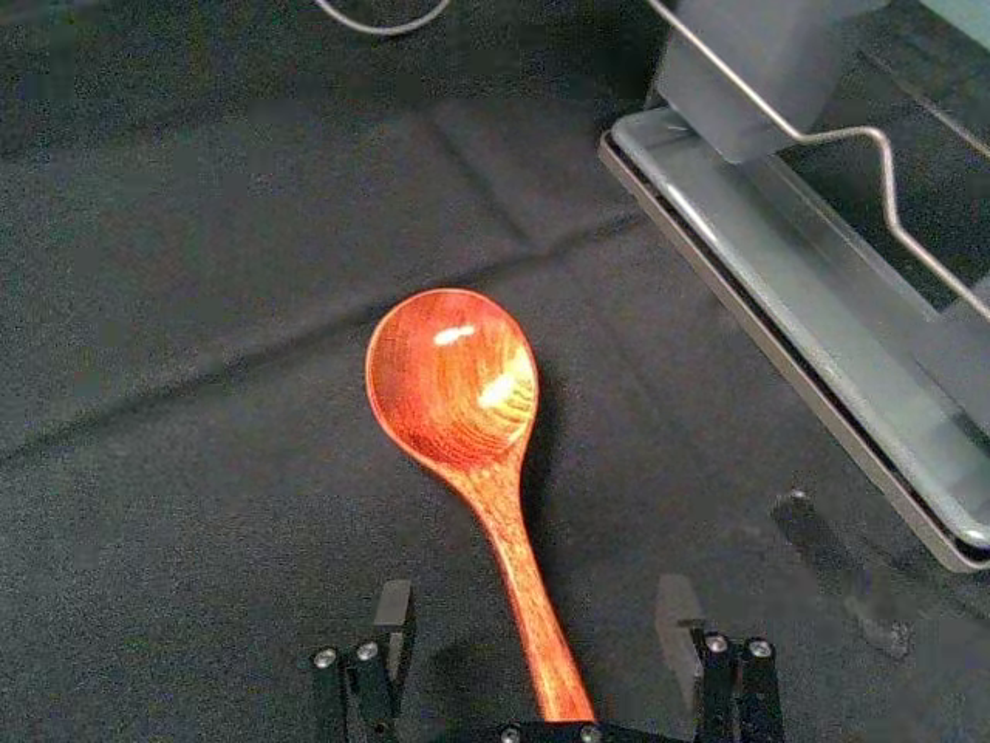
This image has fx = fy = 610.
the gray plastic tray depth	10.0 in.
